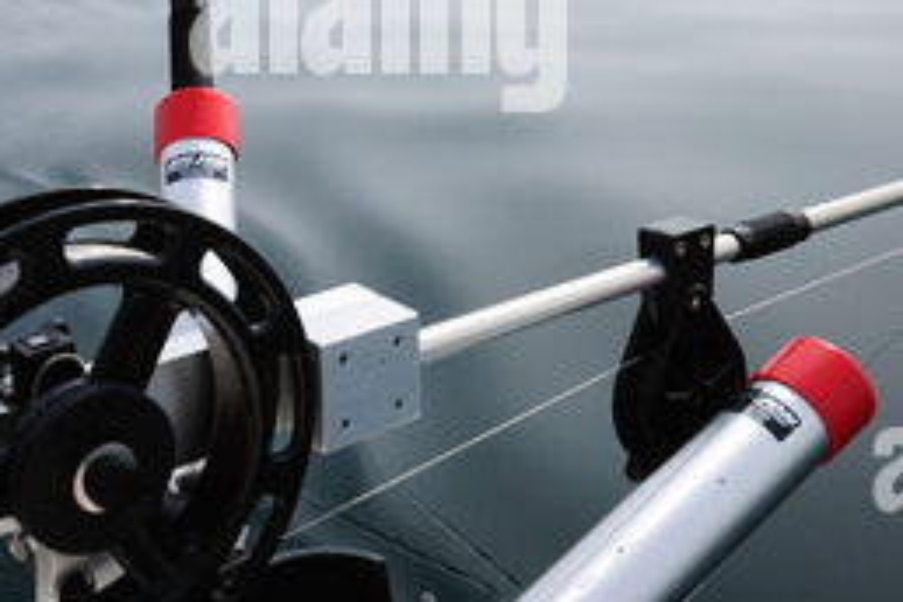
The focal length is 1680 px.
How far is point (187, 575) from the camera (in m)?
0.755
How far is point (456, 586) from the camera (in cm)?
124.0
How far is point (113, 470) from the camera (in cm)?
71.7
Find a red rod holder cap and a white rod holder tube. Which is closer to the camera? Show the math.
Red rod holder cap: pixel (827, 386), depth ≈ 92.4 cm
White rod holder tube: pixel (670, 537), depth ≈ 83.1 cm
Depths: 83.1 < 92.4
Answer: white rod holder tube
